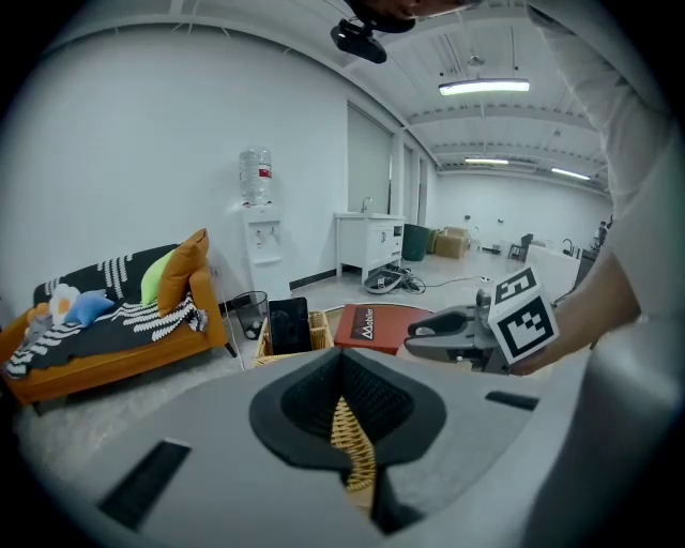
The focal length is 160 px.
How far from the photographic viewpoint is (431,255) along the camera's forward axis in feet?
11.608

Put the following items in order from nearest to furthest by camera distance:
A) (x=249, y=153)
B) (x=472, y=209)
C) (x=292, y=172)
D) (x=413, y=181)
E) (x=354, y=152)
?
(x=249, y=153) → (x=292, y=172) → (x=354, y=152) → (x=413, y=181) → (x=472, y=209)

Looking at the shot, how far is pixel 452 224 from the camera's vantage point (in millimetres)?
5417

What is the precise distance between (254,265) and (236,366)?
2.316 feet

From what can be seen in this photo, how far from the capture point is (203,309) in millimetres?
606

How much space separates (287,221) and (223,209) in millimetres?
614

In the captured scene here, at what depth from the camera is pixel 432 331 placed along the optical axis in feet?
0.843

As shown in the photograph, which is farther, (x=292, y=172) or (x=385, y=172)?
(x=385, y=172)

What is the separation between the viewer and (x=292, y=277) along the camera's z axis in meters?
1.751

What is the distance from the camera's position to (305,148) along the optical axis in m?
1.448

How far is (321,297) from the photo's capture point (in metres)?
1.624

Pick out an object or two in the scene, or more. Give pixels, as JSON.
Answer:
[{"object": "wicker basket", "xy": [349, 444]}, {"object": "sofa", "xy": [119, 332]}]

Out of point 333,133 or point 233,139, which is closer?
point 233,139

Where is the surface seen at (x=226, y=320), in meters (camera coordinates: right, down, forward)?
(-0.962, 0.405, 1.142)

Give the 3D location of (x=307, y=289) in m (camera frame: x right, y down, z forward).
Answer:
(-0.389, 0.199, 1.793)

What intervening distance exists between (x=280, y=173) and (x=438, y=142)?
5053 mm

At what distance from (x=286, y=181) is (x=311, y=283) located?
1185 millimetres

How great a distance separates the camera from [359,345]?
1.066 feet
